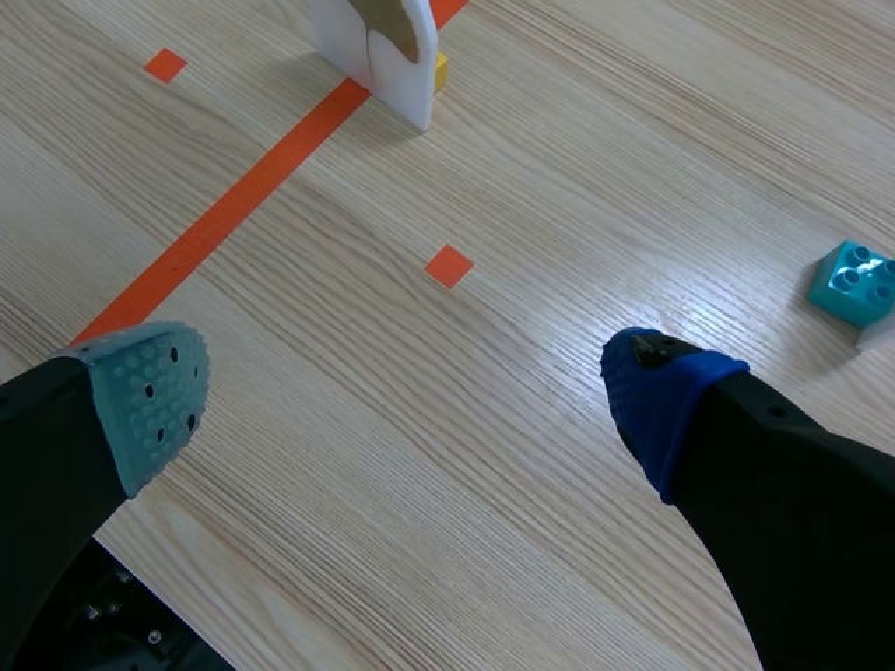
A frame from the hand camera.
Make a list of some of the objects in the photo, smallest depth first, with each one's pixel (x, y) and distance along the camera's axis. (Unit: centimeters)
teal toy block: [853, 283], 28.5 cm
white board: [389, 48], 28.8 cm
yellow toy block: [441, 70], 32.6 cm

